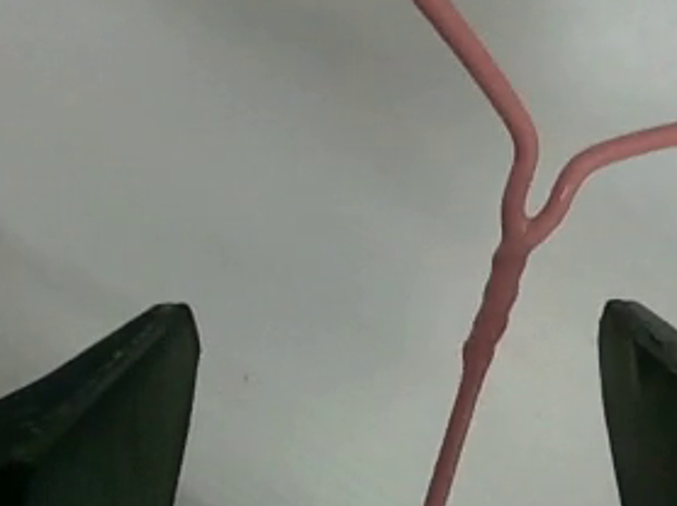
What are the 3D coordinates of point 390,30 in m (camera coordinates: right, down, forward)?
(0.021, -0.089, 0.377)

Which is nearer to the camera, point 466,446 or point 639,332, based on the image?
point 639,332

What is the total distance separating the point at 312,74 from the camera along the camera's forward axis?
0.377 meters

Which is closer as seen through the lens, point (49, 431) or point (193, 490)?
point (49, 431)

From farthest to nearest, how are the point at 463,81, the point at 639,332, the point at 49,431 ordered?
the point at 463,81, the point at 639,332, the point at 49,431

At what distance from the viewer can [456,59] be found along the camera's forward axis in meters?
0.377

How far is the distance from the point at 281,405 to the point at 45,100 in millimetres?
152

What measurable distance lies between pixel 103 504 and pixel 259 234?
0.274 metres

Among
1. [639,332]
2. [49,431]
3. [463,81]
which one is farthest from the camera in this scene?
[463,81]

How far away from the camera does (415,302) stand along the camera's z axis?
38.0cm

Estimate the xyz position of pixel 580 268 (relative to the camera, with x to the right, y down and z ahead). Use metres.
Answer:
(0.097, 0.006, 0.379)

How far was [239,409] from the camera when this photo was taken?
381 mm

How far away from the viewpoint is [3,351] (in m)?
0.381

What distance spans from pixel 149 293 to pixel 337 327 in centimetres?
7.5

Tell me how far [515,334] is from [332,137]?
107 mm

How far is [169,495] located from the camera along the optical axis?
0.134m

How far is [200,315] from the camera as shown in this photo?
38.0cm

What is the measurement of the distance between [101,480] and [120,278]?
0.281 m

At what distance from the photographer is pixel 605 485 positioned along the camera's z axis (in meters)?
0.381

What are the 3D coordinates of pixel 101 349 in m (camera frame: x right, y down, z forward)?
(-0.031, 0.012, 0.125)

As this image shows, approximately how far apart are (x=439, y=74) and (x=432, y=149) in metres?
0.030

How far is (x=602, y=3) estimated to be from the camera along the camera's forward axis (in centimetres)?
37.6

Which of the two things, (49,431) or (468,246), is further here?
(468,246)
